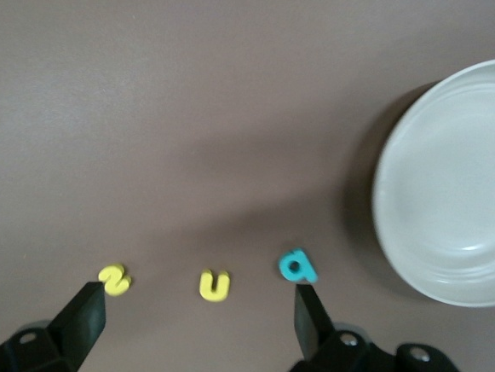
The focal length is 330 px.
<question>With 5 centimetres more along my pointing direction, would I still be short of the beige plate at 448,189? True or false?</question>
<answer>true</answer>
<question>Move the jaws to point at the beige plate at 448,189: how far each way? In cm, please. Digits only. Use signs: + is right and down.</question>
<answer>20.1, -3.1</answer>
